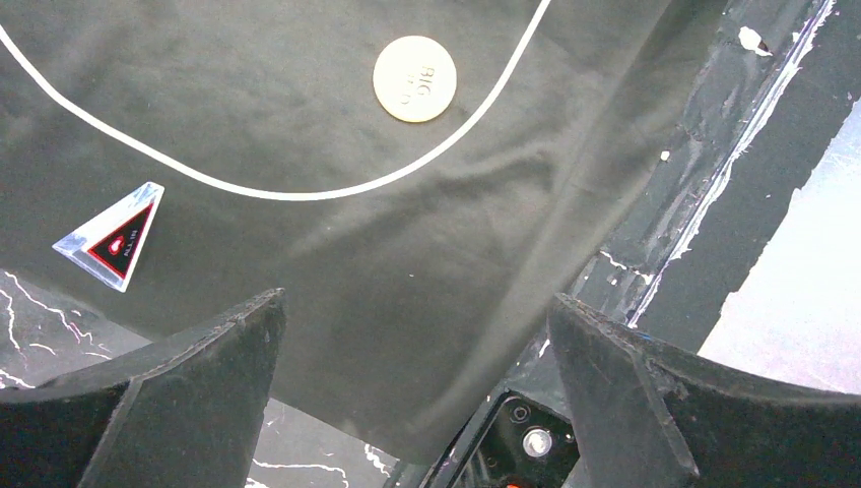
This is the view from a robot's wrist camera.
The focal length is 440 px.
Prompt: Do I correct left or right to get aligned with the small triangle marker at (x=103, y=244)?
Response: left

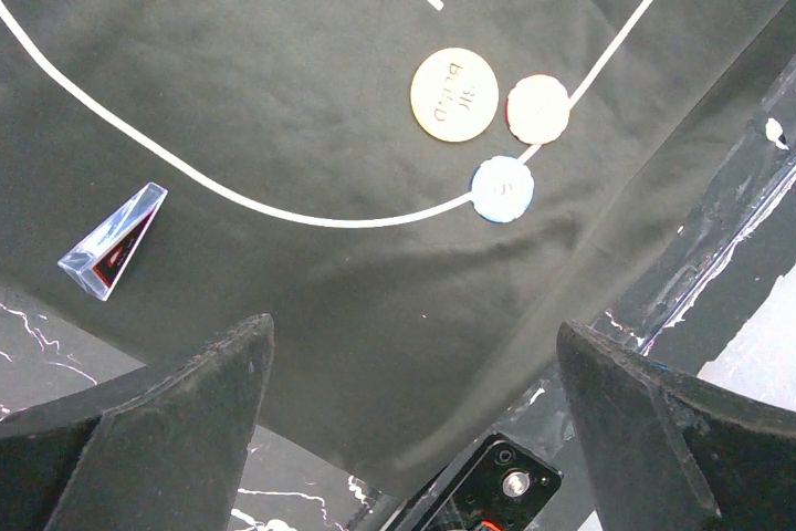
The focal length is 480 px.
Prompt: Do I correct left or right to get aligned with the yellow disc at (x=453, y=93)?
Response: right

